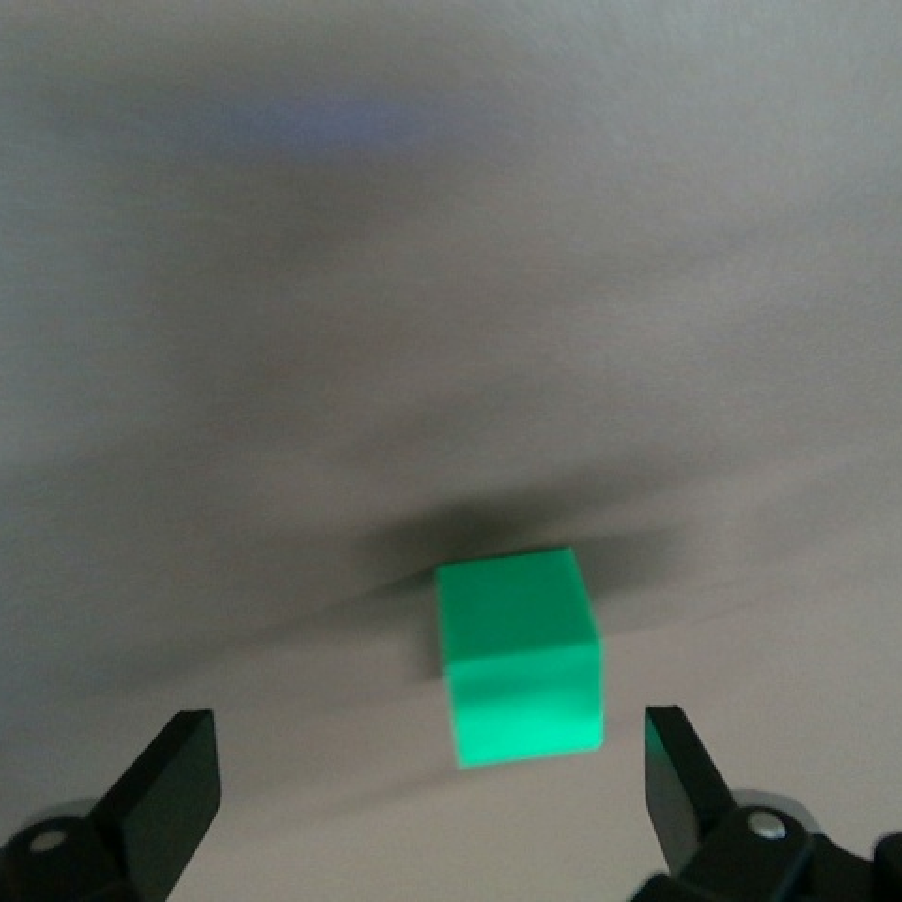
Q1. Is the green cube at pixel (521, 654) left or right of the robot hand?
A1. Right.

